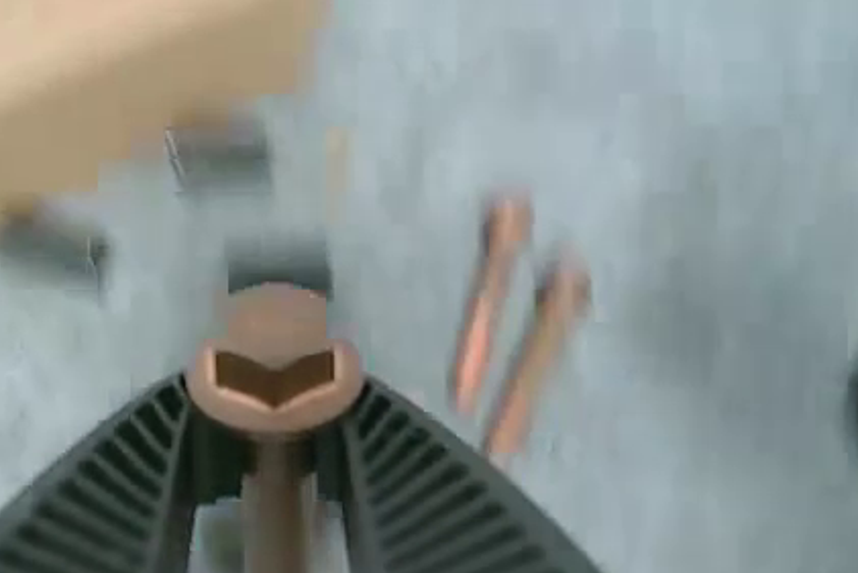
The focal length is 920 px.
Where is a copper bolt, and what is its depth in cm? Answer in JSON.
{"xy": [510, 219], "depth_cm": 33.3}
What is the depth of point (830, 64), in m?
0.402
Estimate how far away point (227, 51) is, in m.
0.322
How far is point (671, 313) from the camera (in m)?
0.334
